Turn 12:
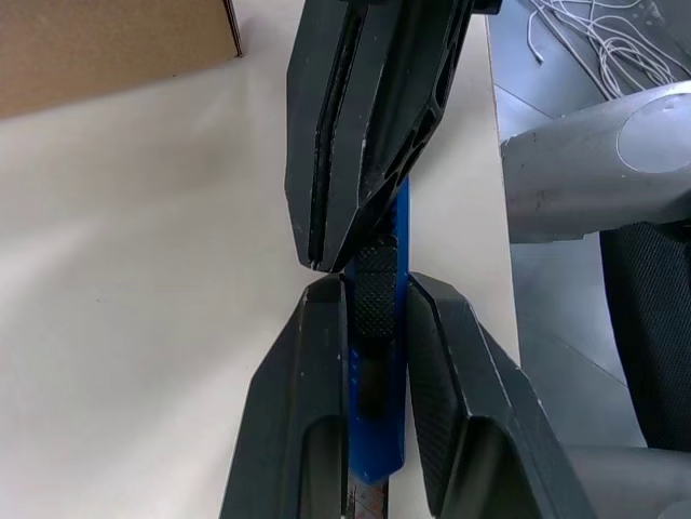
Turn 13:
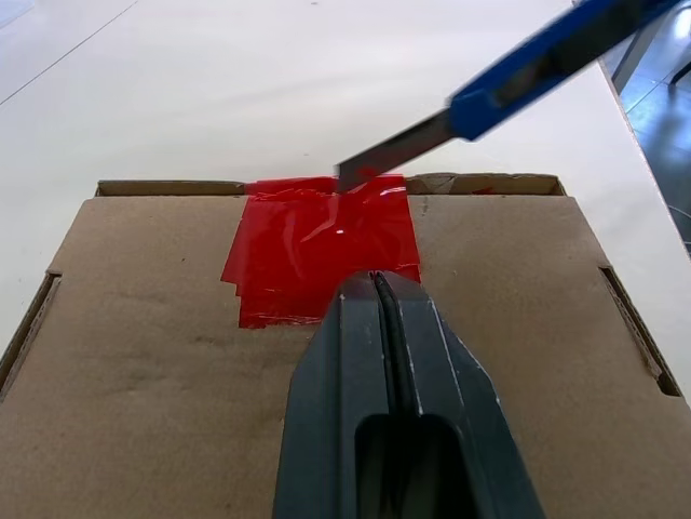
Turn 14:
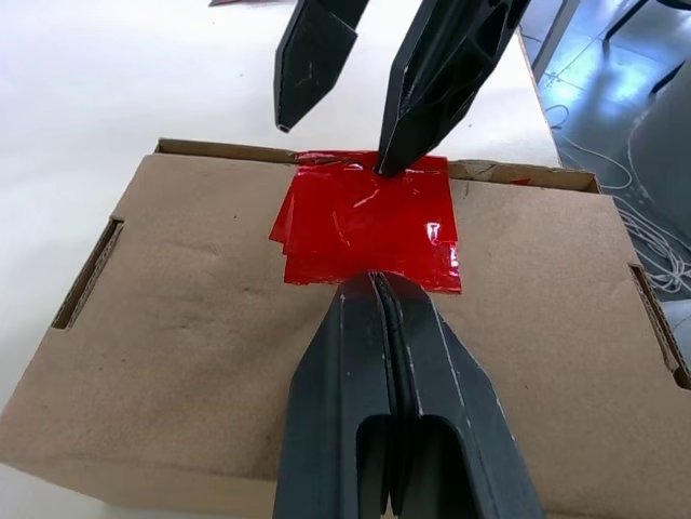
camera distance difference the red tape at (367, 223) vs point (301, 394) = 5.6 cm
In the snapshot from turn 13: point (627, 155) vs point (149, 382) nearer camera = point (149, 382)
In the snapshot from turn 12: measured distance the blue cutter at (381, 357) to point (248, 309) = 4.0 cm
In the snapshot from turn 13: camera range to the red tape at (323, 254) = 11.0 cm
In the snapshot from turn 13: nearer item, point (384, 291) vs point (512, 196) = point (384, 291)
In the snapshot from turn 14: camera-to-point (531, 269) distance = 10.9 cm
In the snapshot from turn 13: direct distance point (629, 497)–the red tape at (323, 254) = 8.0 cm
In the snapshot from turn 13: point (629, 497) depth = 7.7 cm
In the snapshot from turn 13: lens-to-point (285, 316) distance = 10.0 cm
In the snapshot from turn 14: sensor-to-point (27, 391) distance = 8.4 cm
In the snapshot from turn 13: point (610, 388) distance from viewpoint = 9.0 cm
